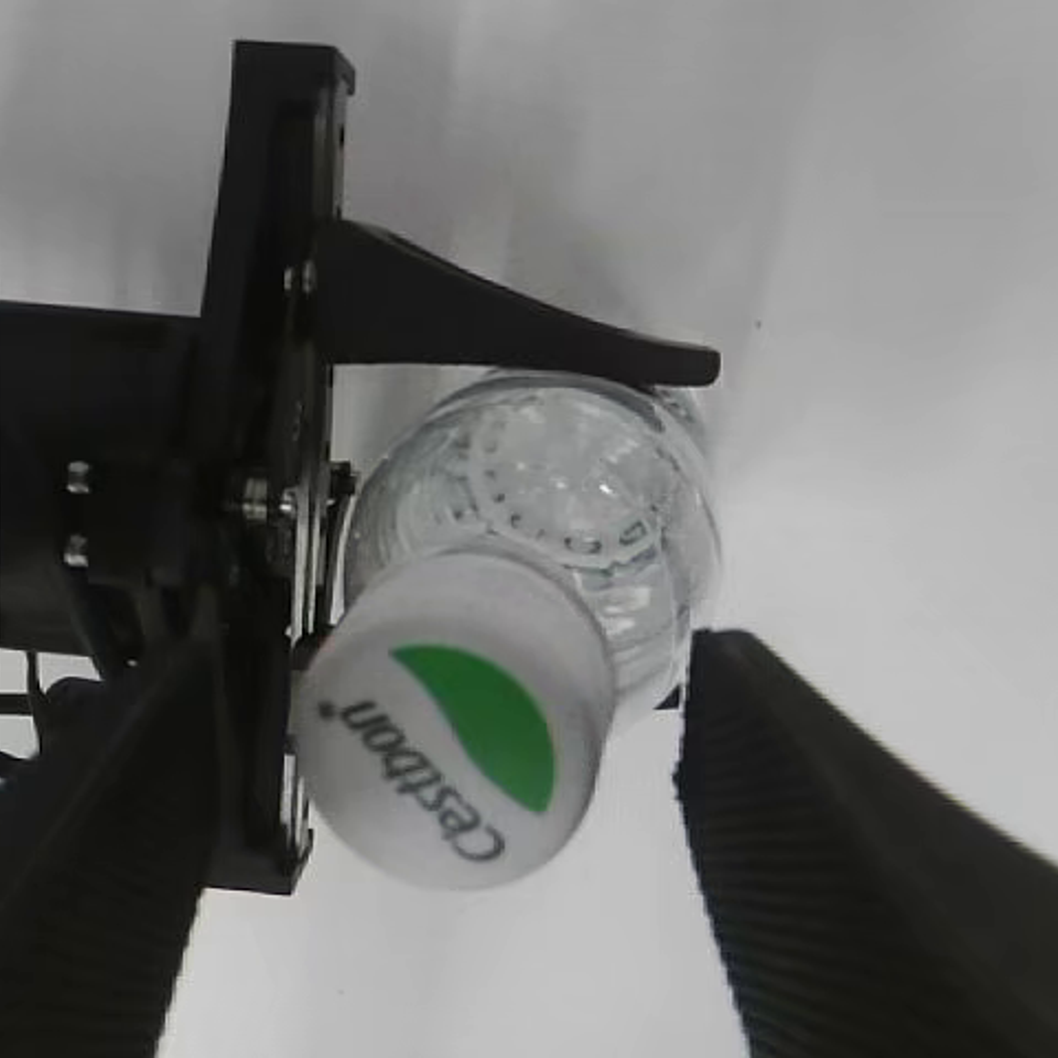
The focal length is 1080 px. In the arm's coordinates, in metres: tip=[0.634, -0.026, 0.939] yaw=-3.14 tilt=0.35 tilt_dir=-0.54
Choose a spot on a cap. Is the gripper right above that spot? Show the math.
Cap: pixel (455, 748)
Where the gripper would land: (453, 715)
Error right in the image ≈ 0.004 m
Error up in the image ≈ 0.005 m (as if seen from straight overhead; perspective puts the point's pixel below the landing spot)
Image right, in the arm's axes = (cos(yaw), sin(yaw)) = (cos(-3.14), sin(-3.14)) = (-1.000, -0.002)
Image up, in the arm's axes = (-sin(yaw), cos(yaw)) = (0.002, -1.000)
Move = error right × image right + error up × image up = 0.004 × (-1.000, -0.002) + 0.005 × (0.002, -1.000) = (-0.004, -0.005) m
New position = tip + move = (0.634, -0.026) + (-0.004, -0.005) = (0.630, -0.031) m
Distance to move = √((-0.004)² + (-0.005)²) = 0.006 m
Lined up (within 0.02 m)? 0.006 < 0.02, so yes
